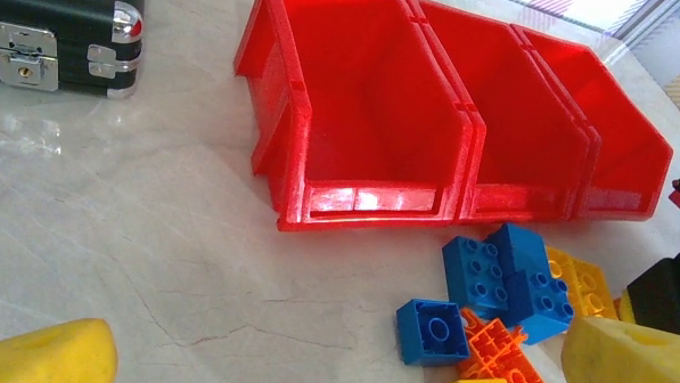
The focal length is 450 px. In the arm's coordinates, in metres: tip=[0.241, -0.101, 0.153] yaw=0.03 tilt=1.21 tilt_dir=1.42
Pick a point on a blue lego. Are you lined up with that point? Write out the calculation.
Blue lego: pixel (433, 340)
Going straight down, the gripper lands: below the picture
Gap right in the picture ~ 0.113 m
Gap up in the picture ~ 0.058 m
Picture right, in the arm's axes = (cos(yaw), sin(yaw)) = (cos(0.03), sin(0.03)) = (1.000, 0.030)
Picture up, in the arm's axes = (-sin(yaw), cos(yaw)) = (-0.030, 1.000)
Move = gap right * picture right + gap up * picture up = 0.113 * (1.000, 0.030) + 0.058 * (-0.030, 1.000) = (0.111, 0.061) m
Goal = tip + move = (0.241, -0.101) + (0.111, 0.061) = (0.352, -0.040) m
Distance to move = sqrt(0.111**2 + 0.061**2) = 0.127 m
Lined up (within 0.02 m)? 0.127 >= 0.02, so no
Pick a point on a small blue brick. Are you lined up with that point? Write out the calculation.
Small blue brick: pixel (541, 309)
Going straight down, the gripper lands: below the picture
Gap right in the picture ~ 0.179 m
Gap up in the picture ~ 0.079 m
Picture right, in the arm's axes = (cos(yaw), sin(yaw)) = (cos(0.03), sin(0.03)) = (1.000, 0.030)
Picture up, in the arm's axes = (-sin(yaw), cos(yaw)) = (-0.030, 1.000)
Move = gap right * picture right + gap up * picture up = 0.179 * (1.000, 0.030) + 0.079 * (-0.030, 1.000) = (0.177, 0.084) m
Goal = tip + move = (0.241, -0.101) + (0.177, 0.084) = (0.418, -0.017) m
Distance to move = sqrt(0.177**2 + 0.084**2) = 0.196 m
Lined up (within 0.02 m)? 0.196 >= 0.02, so no
